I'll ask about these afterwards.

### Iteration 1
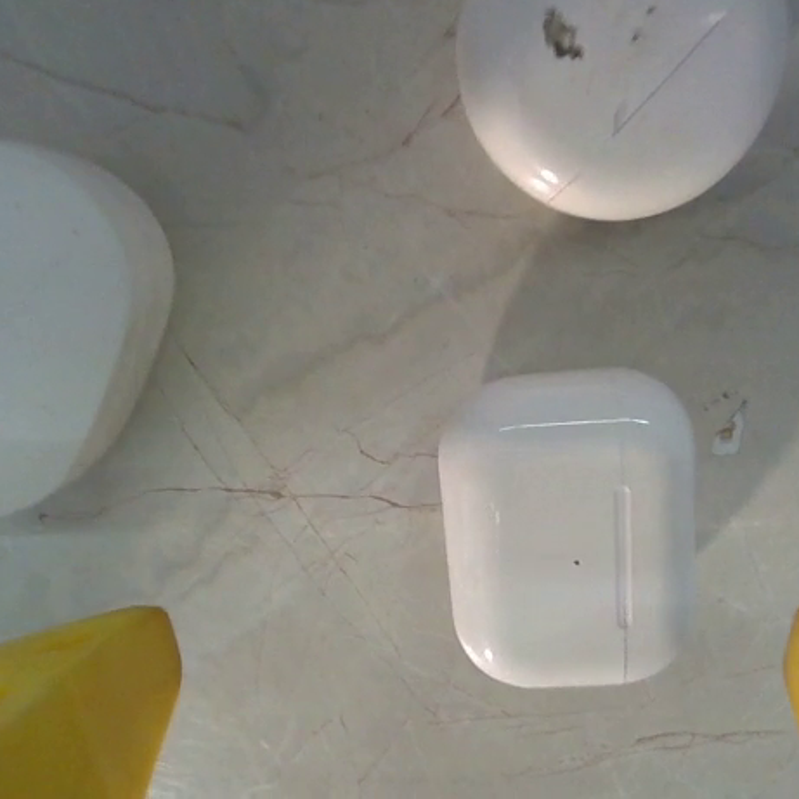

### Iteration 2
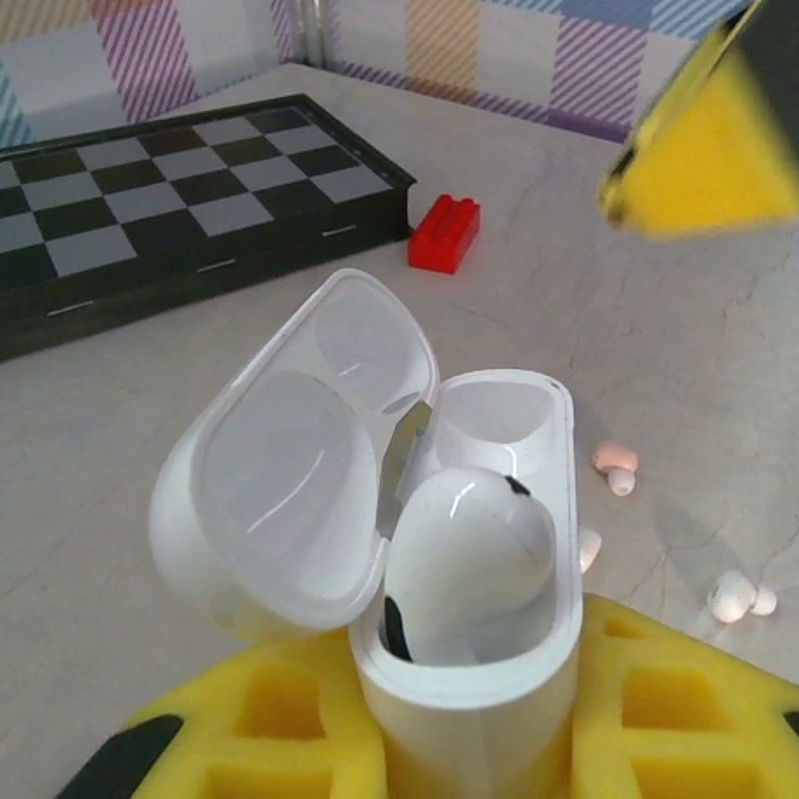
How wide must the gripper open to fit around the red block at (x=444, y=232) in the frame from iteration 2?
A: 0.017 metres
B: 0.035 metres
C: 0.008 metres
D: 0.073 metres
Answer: B
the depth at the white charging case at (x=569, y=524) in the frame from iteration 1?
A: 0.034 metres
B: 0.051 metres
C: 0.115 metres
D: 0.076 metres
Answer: C
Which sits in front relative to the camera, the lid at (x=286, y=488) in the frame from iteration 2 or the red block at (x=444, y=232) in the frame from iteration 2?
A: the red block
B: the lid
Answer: B
